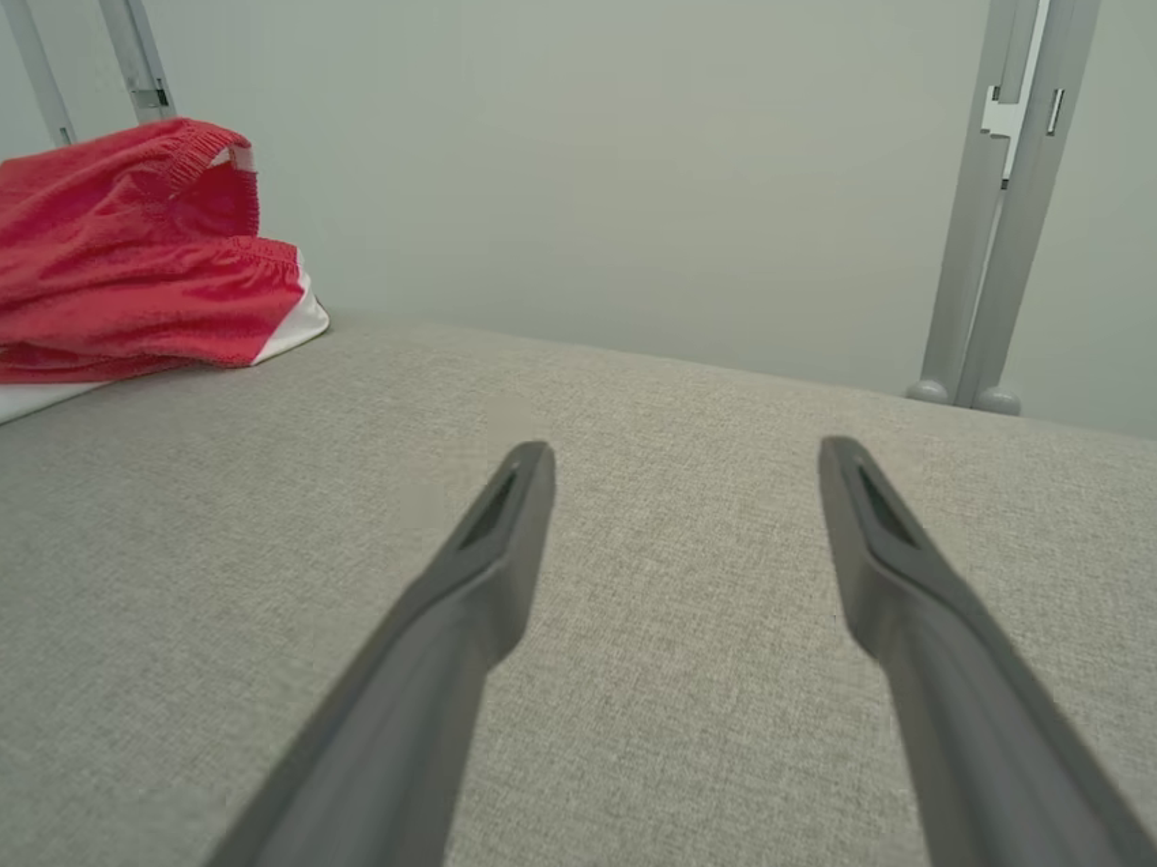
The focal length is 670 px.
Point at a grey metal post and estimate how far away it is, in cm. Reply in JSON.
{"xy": [1021, 189], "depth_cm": 55.5}
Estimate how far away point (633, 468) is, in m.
0.295
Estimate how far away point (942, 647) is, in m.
0.070
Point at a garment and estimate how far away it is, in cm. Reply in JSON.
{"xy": [90, 257], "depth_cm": 35.6}
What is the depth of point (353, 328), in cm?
47.2
